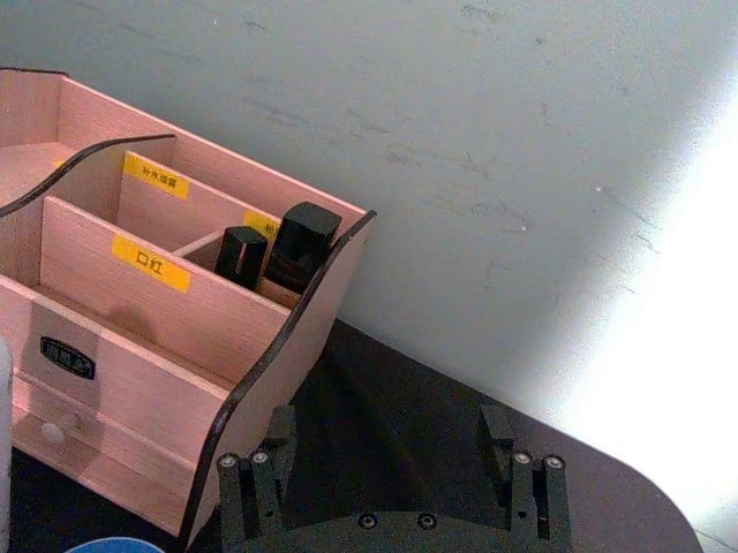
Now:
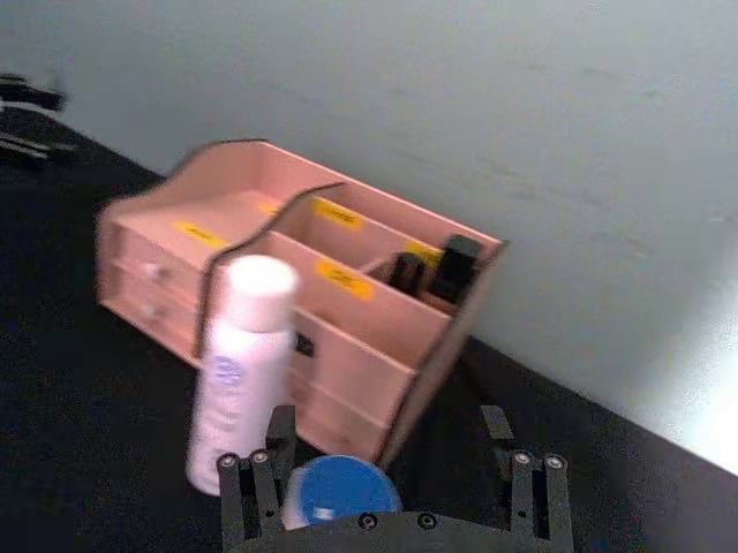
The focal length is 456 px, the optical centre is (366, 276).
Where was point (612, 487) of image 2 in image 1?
[491, 491]
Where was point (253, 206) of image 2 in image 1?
[43, 163]
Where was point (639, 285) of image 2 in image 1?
[520, 261]
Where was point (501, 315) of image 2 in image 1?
[375, 297]
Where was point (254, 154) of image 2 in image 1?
[48, 92]
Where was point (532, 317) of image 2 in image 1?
[409, 298]
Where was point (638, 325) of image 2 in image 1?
[518, 305]
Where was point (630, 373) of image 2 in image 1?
[510, 356]
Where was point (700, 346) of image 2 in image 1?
[578, 325]
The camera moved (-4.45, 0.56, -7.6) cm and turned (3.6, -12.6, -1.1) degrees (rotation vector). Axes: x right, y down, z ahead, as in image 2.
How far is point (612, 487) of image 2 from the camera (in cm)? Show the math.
Match in image 1: (491, 491)
Lens distortion: small
Corrected for the turn = (491, 491) rotated by (-3.6, 12.6, 1.1) degrees = (609, 553)
Shift in y = 553 - 487 = 66 px
Pixels from centre = 553 - 276 = 277 px
Depth = (focal length * move down - pixels from centre * move ahead) / shift = (456 * 0.56 - 277 * (-7.6)) / 66 = (255.36 - (-2105.2)) / 66 = 2360.56 / 66 = 35.8 cm
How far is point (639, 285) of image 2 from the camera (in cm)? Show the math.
Match in image 1: (520, 261)
Lens distortion: small
Corrected for the turn = (520, 261) rotated by (-3.6, 12.6, 1.1) degrees = (643, 294)
Shift in y = 294 - 285 = 9 px, too small to triangulate
Estimated depth ~ 42.7 cm
